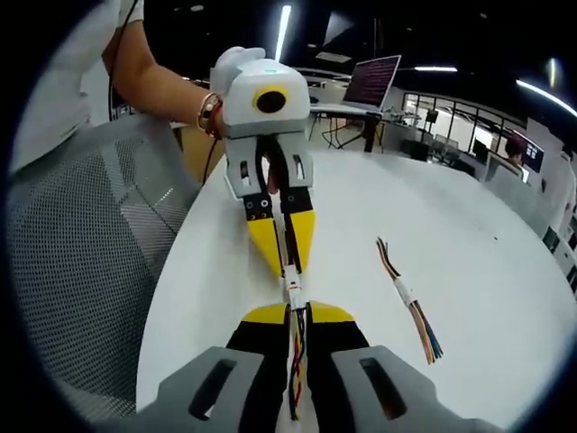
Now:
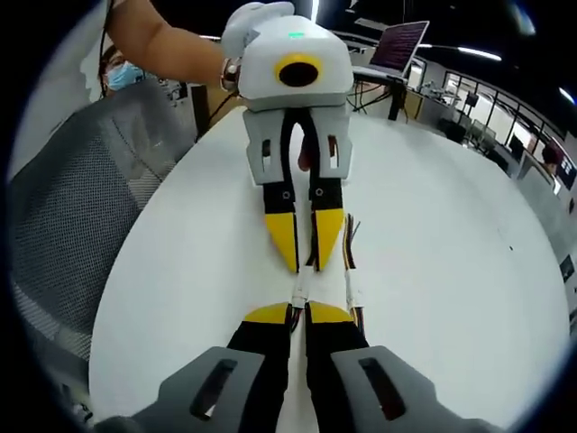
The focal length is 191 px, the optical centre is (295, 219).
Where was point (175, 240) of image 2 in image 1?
[223, 280]
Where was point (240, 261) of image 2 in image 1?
[303, 288]
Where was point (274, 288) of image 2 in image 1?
[343, 303]
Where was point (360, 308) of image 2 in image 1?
[411, 300]
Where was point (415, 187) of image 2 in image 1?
[408, 207]
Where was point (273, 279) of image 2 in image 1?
[339, 297]
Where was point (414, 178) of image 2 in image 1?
[405, 200]
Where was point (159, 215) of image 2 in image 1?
[190, 256]
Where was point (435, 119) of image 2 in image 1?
[398, 142]
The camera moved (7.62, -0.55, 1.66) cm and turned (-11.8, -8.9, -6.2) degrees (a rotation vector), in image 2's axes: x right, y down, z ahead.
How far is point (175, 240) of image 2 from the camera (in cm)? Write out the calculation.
Match in image 1: (223, 280)
Lens distortion: too large to triangulate
Depth by eye ≈ 16.5 cm
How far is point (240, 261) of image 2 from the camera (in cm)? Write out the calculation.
Match in image 1: (303, 288)
Lens distortion: small
Without the rotation = (303, 288) rotated by (11.8, 8.9, 6.2) degrees = (327, 249)
Shift in x = 327 - 240 = 87 px
Pixels from centre = 327 - 295 = 32 px
Depth = (focal length · move right - pixels from centre · move ahead) / shift = (191 · 7.62 - 32 · 1.66) / 87 = (1455.42 - 53.12) / 87 = 1402.3 / 87 = 16.1 cm
